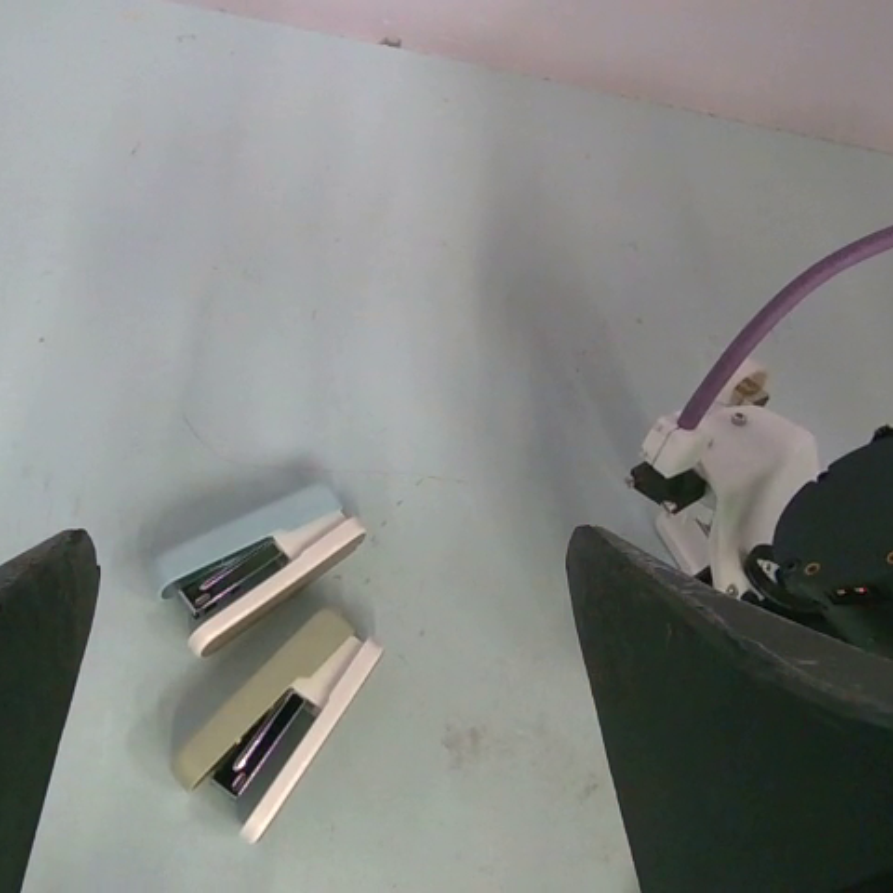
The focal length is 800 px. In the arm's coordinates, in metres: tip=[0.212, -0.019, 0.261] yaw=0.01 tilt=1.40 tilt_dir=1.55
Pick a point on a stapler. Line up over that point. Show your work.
Stapler: at (253, 748)
Where the gripper would land: (248, 747)
Offset right in the picture ≈ 0.002 m
Offset up in the picture ≈ 0.000 m
Picture right, in the arm's axes = (cos(yaw), sin(yaw)) = (cos(0.01), sin(0.01)) = (1.000, 0.010)
Picture up, in the arm's axes = (-sin(yaw), cos(yaw)) = (-0.010, 1.000)
Move = offset right · picture right + offset up · picture up = 0.002 · (1.000, 0.010) + 0.000 · (-0.010, 1.000) = (0.002, 0.000) m
New position = tip + move = (0.212, -0.019) + (0.002, 0.000) = (0.214, -0.019) m
Distance to move = √(0.002² + 0.000²) = 0.002 m
Lined up before moving (within 0.02 m)? 0.002 < 0.02, so yes
